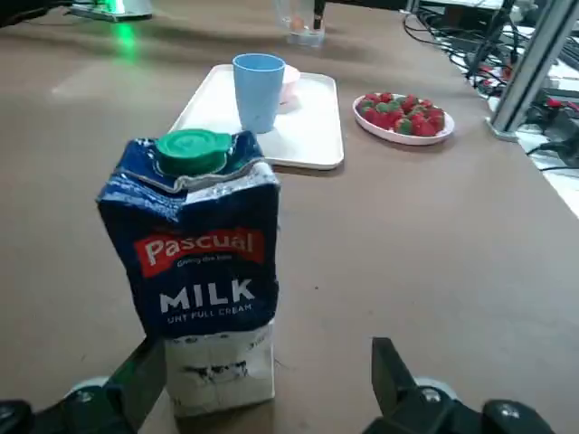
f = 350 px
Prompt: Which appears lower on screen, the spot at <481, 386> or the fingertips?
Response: The spot at <481, 386>

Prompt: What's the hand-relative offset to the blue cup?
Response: Left by 3.9 centimeters, up by 22.0 centimeters and forward by 36.5 centimeters

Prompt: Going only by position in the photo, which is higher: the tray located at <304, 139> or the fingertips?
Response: The tray located at <304, 139>

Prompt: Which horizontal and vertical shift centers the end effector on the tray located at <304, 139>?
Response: Right by 2.9 centimeters and up by 13.3 centimeters

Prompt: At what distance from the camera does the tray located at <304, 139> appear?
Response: Approx. 56.4 centimeters

